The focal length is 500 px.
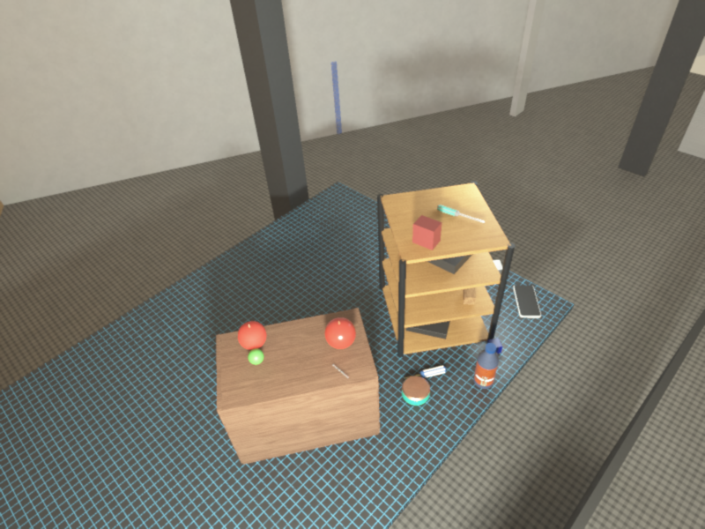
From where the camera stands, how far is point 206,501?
4.355ft

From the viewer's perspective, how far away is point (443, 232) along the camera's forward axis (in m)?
1.424

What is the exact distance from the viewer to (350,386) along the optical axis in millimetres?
1242

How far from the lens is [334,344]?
127.5 centimetres

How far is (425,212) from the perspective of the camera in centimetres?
149.6

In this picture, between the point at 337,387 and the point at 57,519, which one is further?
the point at 57,519

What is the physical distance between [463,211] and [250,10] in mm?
1179

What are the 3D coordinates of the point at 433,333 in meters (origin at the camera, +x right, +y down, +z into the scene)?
(0.268, 0.230, 1.657)

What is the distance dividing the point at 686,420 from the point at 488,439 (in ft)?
2.905

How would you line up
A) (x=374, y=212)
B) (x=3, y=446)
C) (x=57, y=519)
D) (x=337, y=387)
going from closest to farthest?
(x=337, y=387), (x=57, y=519), (x=3, y=446), (x=374, y=212)

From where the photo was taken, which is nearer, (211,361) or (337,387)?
(337,387)

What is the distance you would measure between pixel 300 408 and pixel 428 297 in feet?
1.894

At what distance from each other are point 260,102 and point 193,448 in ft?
4.853

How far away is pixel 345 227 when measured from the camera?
2.128 meters

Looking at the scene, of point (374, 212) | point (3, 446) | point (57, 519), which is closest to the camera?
point (57, 519)

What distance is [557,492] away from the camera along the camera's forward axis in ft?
6.617

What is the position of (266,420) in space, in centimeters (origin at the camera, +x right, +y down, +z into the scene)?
(-21.9, 39.9, 127.0)

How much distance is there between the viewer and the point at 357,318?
1385 millimetres

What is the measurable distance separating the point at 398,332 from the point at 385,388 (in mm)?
177

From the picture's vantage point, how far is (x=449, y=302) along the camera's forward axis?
1.592 meters

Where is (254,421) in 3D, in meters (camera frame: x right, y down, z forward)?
(-0.249, 0.398, 1.261)

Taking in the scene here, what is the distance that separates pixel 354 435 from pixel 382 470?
0.121m
